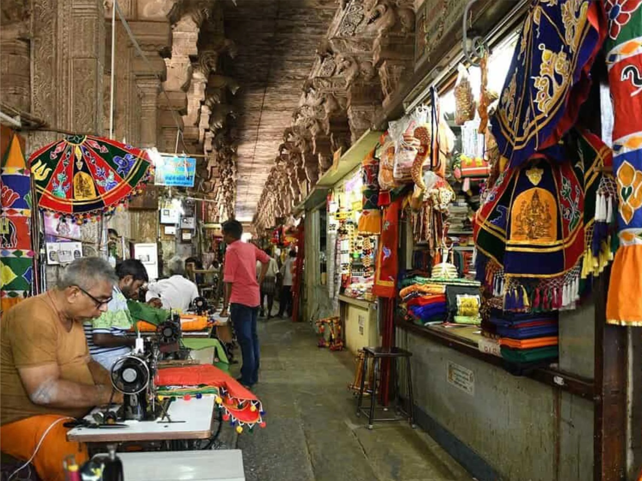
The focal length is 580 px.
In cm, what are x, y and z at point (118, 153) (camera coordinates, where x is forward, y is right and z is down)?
(489, -171, -73)

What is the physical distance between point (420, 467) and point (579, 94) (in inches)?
124

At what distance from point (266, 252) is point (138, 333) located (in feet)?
97.1

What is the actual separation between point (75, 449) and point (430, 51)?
4319 millimetres

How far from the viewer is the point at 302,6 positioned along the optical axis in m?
10.3

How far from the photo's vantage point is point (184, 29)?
1038 cm

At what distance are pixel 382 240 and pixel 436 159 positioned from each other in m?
1.51

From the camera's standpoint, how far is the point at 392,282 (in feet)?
20.9

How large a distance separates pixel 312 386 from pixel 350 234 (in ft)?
11.4

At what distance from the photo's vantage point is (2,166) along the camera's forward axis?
401cm

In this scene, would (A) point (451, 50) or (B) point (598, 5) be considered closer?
(B) point (598, 5)

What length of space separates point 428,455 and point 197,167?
13.5m

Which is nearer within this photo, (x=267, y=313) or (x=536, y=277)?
(x=536, y=277)

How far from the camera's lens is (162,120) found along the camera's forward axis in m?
11.9

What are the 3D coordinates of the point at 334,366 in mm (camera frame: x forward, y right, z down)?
(8898, 207, 1922)

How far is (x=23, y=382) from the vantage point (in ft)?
9.00

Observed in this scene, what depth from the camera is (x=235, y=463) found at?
2.46 m

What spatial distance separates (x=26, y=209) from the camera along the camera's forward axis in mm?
4172

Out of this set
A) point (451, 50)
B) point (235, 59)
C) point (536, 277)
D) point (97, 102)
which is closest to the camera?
point (536, 277)

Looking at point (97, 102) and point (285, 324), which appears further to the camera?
point (285, 324)

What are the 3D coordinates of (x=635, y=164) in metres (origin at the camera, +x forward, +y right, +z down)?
(2.29, 1.24, -0.30)

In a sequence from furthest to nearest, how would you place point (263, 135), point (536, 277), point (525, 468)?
point (263, 135)
point (525, 468)
point (536, 277)

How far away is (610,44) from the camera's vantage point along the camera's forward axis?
2428mm
